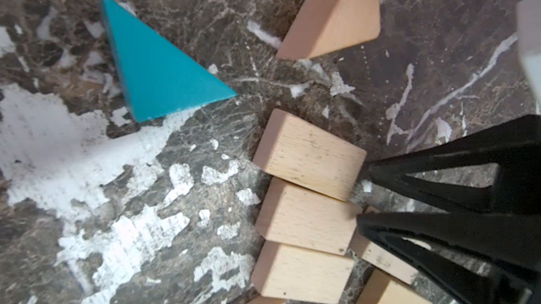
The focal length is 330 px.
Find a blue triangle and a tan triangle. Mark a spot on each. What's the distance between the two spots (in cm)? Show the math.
Blue triangle: at (167, 83), depth ≈ 11.7 cm
Tan triangle: at (337, 22), depth ≈ 14.0 cm
Gap across the image ≈ 7.3 cm
Depth gap = 14.0 - 11.7 = 2.3 cm
Total distance = √(gap across the image² + depth gap²) = √(7.3² + 2.3²) = 7.7 cm
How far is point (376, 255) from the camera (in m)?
0.210
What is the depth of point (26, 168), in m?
0.132
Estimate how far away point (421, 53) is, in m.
0.205
